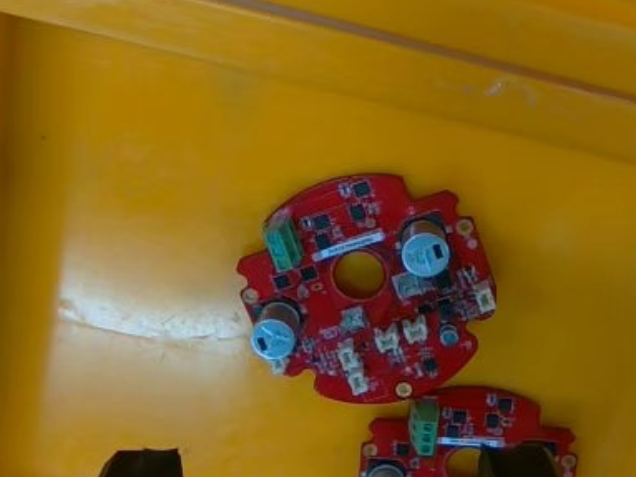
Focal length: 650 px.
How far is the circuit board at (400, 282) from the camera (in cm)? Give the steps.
True span ≈ 9.2 cm
Opposite edges: (249, 316), (487, 263)
Span in pixels = √((487 - 249)² + (316 - 263)²) = 244 px
Distance = focal length · true span / span in pixels = 650 · 9.2 / 244 = 24.5 cm
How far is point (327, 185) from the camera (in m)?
0.236
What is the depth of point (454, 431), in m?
0.269
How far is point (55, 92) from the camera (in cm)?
23.0
